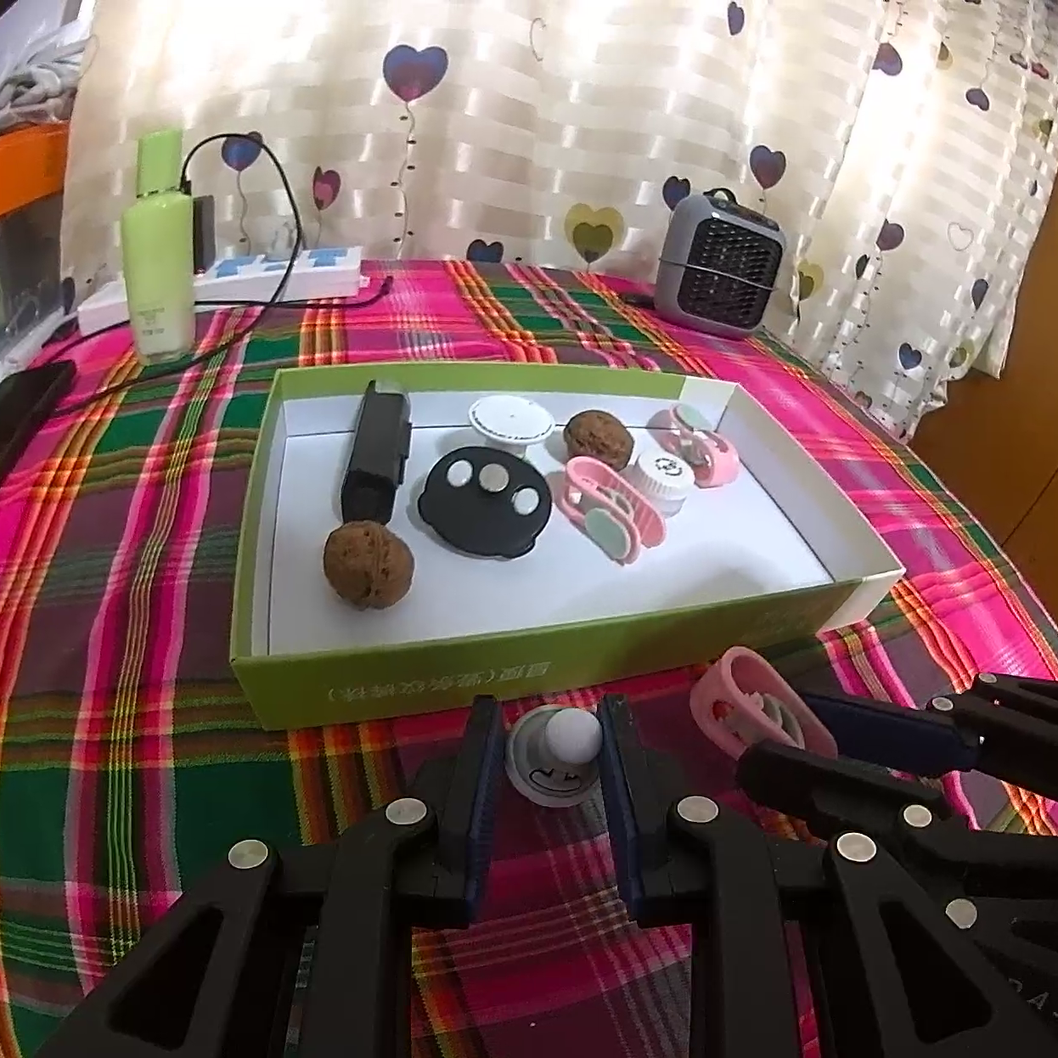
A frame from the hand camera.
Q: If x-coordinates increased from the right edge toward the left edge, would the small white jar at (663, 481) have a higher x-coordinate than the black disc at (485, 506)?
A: no
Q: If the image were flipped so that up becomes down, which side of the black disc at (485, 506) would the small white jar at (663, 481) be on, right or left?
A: right
